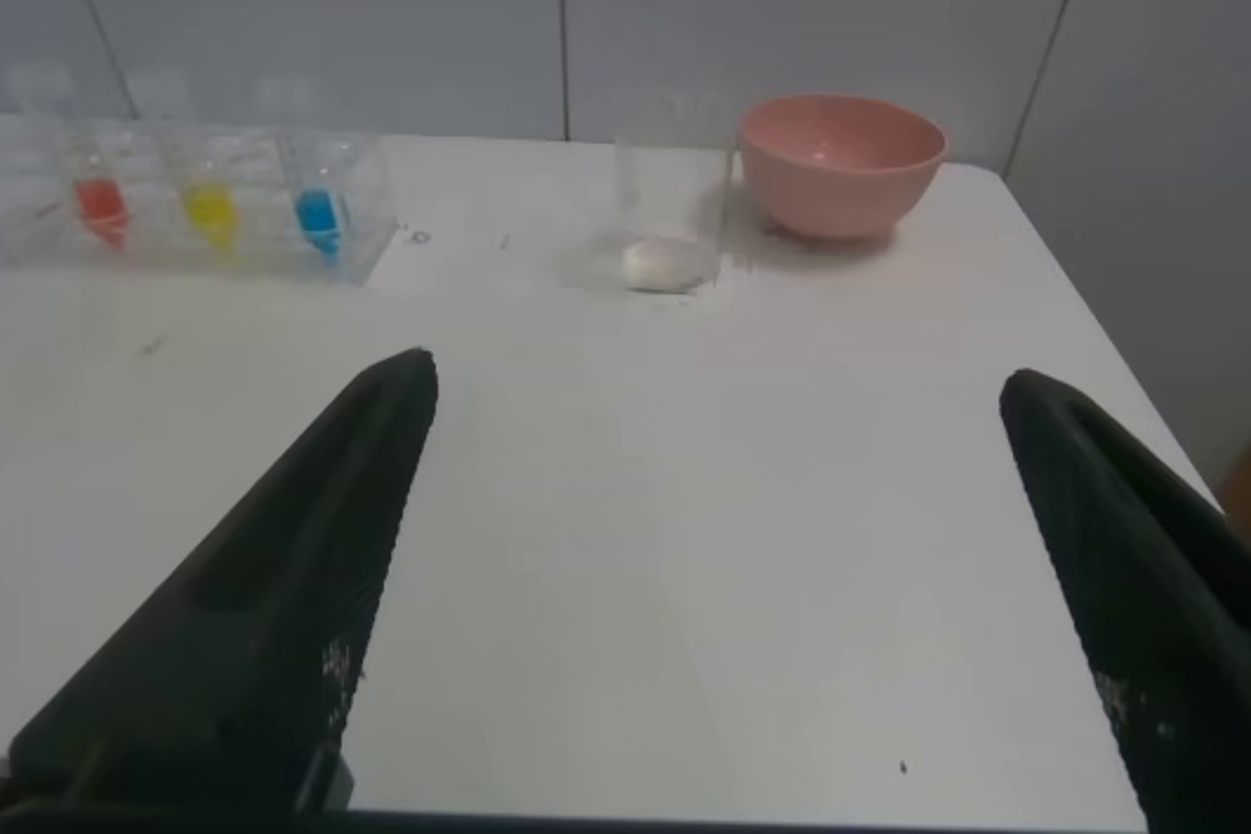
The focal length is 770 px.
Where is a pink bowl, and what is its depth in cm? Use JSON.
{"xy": [804, 137], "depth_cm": 60.3}
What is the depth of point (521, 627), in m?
0.311
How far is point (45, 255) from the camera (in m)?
0.527
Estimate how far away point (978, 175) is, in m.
0.665
